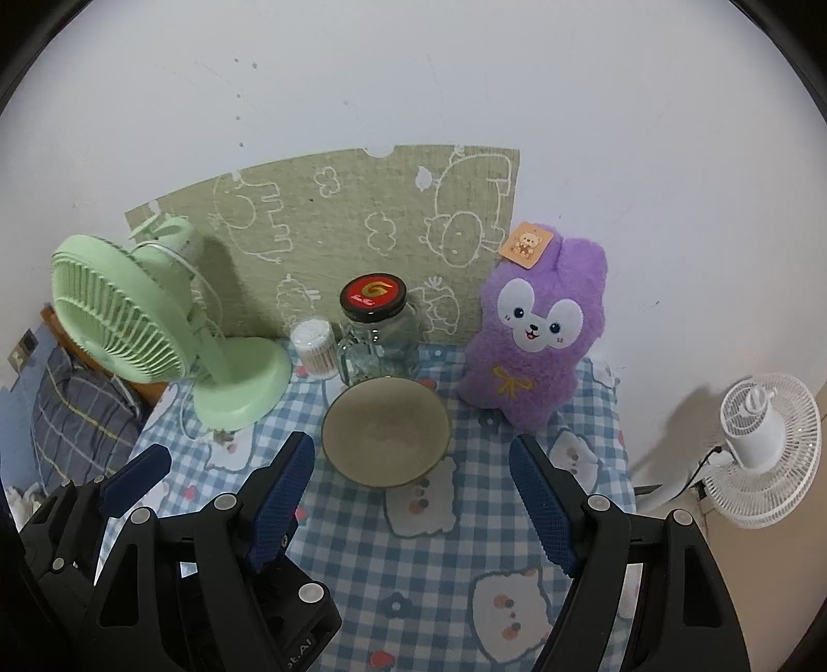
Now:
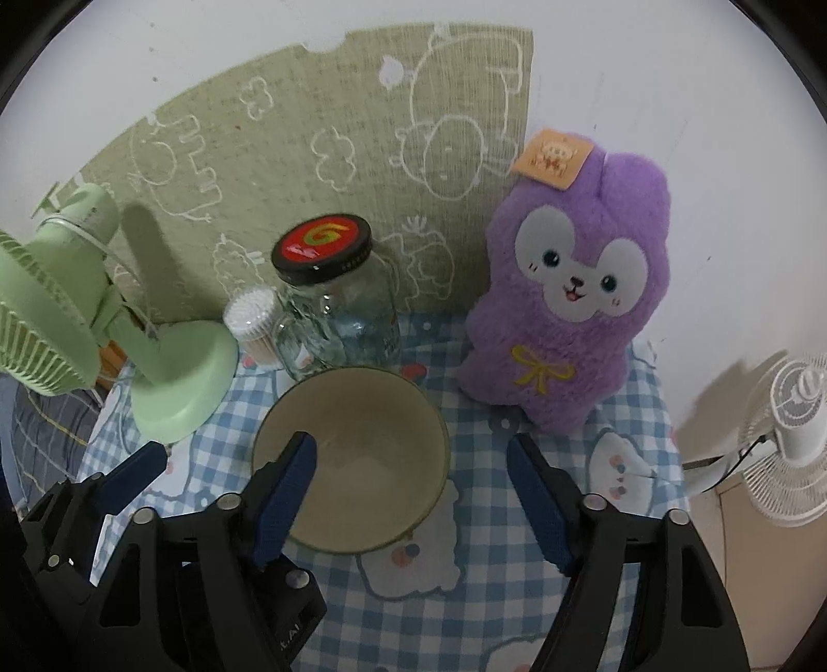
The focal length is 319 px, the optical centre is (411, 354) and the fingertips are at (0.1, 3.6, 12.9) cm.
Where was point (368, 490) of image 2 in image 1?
[396, 457]
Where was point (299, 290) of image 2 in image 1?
[357, 325]
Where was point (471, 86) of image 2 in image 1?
[475, 191]
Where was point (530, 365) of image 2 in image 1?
[504, 379]
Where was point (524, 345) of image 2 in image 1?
[500, 366]
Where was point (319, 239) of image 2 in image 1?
[373, 292]
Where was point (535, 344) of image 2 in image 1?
[507, 365]
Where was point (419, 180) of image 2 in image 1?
[438, 253]
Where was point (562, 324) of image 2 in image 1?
[524, 353]
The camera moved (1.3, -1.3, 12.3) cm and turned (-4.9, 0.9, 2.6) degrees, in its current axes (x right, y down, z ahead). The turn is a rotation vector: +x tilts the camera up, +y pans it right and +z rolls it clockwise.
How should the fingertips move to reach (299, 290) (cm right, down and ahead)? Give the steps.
In image 1: (357, 325)
Lens distortion: too large to triangulate
Depth by eye ~ 19.9 cm
Right of the camera ~ -7.4 cm
Down from the camera ~ -4.2 cm
From the fingertips = (right, down, depth) - fingertips = (-7.4, -4.2, 19.9) - (0.1, 3.6, 12.9) = (-7.5, -7.8, 7.0) cm
Would the fingertips close on that exact spot? no
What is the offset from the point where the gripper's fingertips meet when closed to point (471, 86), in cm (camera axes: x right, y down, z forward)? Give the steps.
In image 1: (475, 191)
Lens distortion: too large to triangulate
Depth by eye ~ 15.6 cm
Right of the camera ~ 4.0 cm
Down from the camera ~ -18.2 cm
From the fingertips = (right, down, depth) - fingertips = (4.0, -18.2, 15.6) - (0.1, 3.6, 12.9) = (3.9, -21.8, 2.7) cm
Would the fingertips close on that exact spot? no
